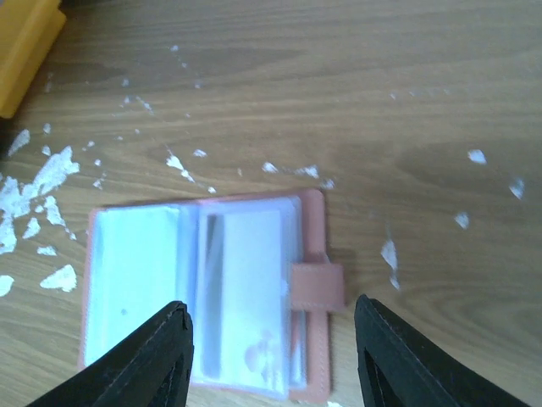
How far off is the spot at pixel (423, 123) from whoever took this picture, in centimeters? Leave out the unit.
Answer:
16.7
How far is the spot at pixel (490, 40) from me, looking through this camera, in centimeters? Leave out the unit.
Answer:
16.3
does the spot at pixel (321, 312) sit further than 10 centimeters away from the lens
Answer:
Yep.
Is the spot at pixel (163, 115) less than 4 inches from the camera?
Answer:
Nope.
